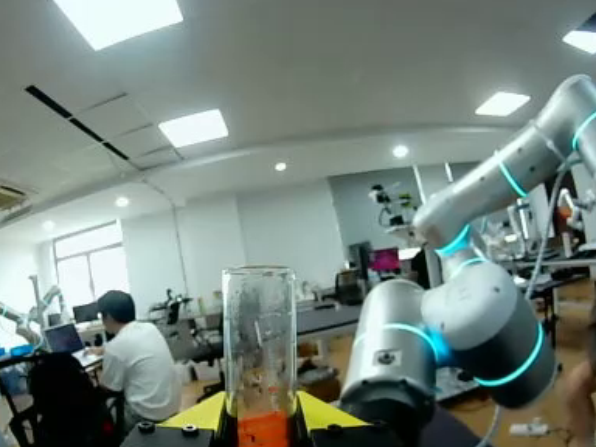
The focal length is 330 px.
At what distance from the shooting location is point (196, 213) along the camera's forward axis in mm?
5070

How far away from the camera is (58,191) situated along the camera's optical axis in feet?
11.117

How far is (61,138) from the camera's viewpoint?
236.4 centimetres

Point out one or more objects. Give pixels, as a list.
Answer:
- test tube [259,332]

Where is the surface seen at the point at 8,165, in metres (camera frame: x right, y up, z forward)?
(-2.793, 0.722, 2.293)

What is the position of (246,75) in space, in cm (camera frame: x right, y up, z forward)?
(-38.1, 120.5, 244.5)

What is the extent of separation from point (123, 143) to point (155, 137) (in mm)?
342

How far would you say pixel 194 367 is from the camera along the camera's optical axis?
11.388 feet

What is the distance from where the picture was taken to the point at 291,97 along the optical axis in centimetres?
296.1

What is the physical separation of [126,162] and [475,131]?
465.7 cm

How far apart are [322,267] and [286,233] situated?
2.569 feet

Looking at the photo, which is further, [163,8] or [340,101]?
[340,101]

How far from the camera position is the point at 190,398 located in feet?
8.969

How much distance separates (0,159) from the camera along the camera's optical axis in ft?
6.977

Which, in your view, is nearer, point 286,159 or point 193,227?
point 286,159

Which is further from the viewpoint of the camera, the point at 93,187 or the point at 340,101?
the point at 93,187

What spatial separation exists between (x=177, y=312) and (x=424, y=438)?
217.5 centimetres

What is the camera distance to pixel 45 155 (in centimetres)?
249.9
